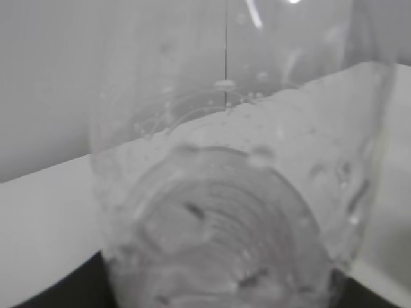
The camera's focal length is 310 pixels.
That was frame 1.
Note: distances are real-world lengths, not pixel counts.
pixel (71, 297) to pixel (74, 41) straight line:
0.287 m
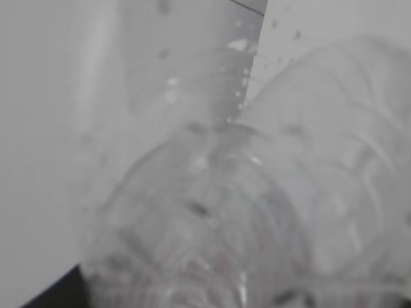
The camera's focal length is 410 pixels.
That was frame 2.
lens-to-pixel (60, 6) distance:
0.339 m
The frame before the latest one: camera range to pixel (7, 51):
0.270 m
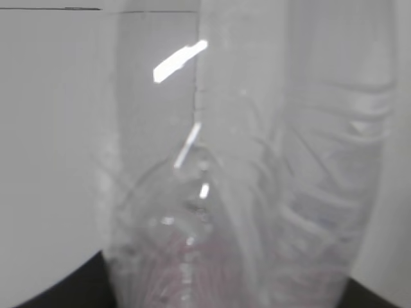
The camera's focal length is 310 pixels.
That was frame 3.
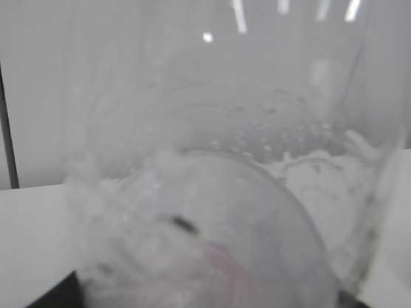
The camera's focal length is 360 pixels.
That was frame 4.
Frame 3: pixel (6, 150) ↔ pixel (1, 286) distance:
0.109 m
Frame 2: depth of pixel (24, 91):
0.323 m
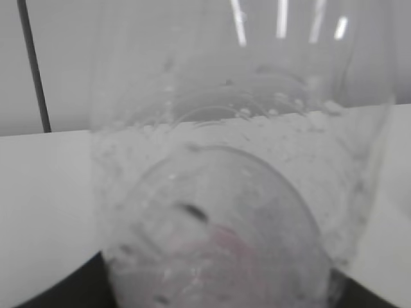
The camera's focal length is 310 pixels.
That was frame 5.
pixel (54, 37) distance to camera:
0.288 m
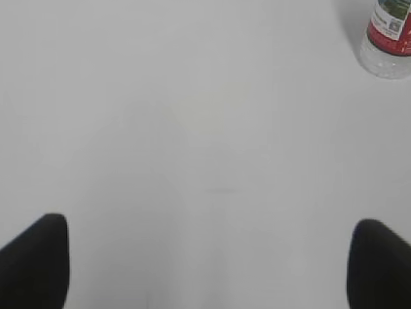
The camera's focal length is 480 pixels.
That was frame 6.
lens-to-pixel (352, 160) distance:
0.415 m
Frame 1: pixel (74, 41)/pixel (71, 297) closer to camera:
Pixel (71, 297)
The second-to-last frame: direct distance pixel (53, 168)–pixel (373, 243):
0.253 m
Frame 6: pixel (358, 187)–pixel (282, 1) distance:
0.275 m
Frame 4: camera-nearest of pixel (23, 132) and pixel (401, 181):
Pixel (23, 132)
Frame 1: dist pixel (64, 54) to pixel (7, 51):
0.047 m
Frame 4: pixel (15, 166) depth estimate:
0.327 m
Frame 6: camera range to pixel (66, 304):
0.096 m
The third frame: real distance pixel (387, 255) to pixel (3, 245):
0.282 m
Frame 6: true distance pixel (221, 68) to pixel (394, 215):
0.220 m
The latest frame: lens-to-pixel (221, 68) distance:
0.493 m
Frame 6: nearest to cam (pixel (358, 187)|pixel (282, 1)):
Pixel (358, 187)
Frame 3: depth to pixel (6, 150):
0.271 m
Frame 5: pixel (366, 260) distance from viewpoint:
0.224 m
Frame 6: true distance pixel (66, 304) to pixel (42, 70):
0.439 m
